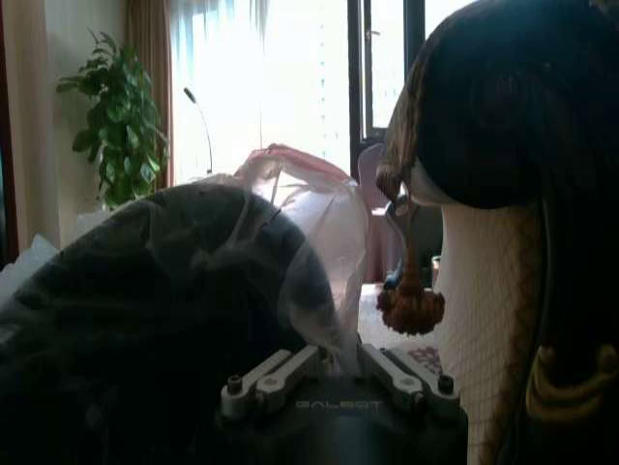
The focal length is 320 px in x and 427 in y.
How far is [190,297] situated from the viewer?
0.601 ft

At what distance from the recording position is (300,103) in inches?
127.95

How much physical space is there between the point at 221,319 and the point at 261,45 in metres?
3.31

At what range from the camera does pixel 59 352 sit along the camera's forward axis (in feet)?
0.54

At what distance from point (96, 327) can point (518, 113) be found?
18.65 inches

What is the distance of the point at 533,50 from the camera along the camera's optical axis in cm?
38.7

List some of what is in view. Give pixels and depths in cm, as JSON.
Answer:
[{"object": "translucent plastic bag", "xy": [319, 218], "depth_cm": 20.9}]

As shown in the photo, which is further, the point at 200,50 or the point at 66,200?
the point at 200,50

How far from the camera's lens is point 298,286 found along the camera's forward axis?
0.19 m

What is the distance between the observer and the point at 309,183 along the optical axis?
0.22m

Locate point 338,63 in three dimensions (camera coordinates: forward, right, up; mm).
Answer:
(3161, 277, 1325)

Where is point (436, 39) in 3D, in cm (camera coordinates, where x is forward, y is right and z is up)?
(40.7, 16.3, 19.5)

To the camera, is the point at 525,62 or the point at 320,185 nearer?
the point at 320,185

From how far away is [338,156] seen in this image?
10.279 ft

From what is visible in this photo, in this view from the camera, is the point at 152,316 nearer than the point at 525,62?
Yes

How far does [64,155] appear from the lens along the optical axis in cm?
277.4

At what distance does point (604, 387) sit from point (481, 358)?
0.17m

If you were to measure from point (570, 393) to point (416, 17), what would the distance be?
3.12m
